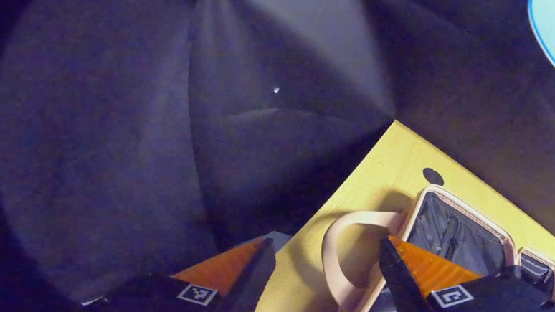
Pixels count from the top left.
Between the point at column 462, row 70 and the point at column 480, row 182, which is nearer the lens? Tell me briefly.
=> Pretty sure it's the point at column 462, row 70.
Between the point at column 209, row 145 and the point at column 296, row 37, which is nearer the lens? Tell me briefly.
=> Pretty sure it's the point at column 296, row 37.
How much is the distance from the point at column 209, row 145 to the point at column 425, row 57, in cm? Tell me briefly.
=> The distance is about 45.0 cm.
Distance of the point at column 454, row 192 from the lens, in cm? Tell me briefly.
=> The camera is 36.6 cm from the point at column 454, row 192.
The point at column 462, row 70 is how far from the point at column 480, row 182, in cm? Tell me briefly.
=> Just about 33.8 cm.
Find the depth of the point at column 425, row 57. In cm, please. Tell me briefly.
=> That's 32.4 cm.
